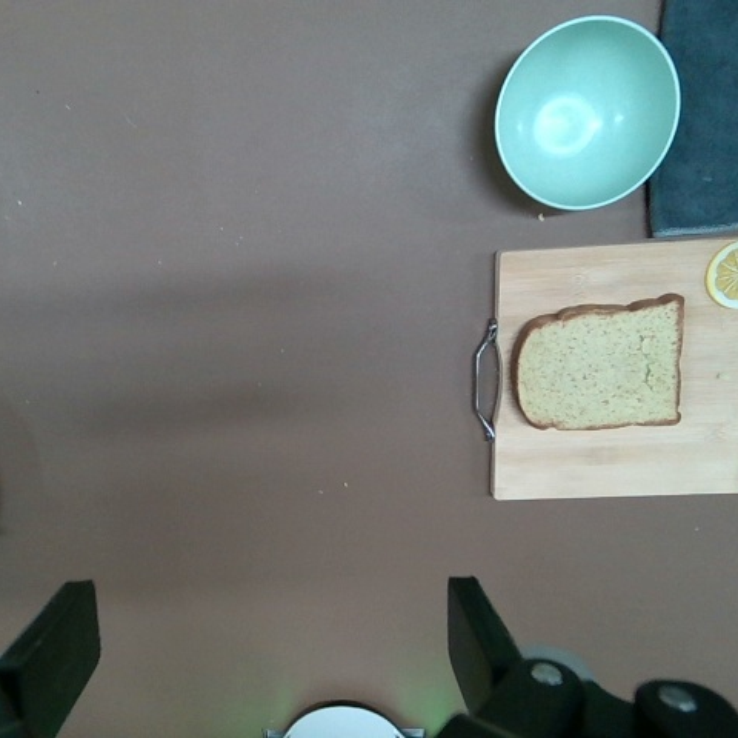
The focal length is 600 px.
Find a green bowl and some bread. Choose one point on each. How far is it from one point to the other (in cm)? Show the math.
Green bowl: at (589, 99), depth ≈ 46.9 cm
Bread: at (595, 368), depth ≈ 51.2 cm
Offset across the image ≈ 21.5 cm
Depth offset = 51.2 − 46.9 = 4.3 cm
Distance = √(offset across the image² + depth offset²) = √(21.5² + 4.3²) = 21.9 cm
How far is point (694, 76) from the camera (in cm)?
46.7
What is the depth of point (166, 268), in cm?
53.9
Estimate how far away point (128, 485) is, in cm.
60.2
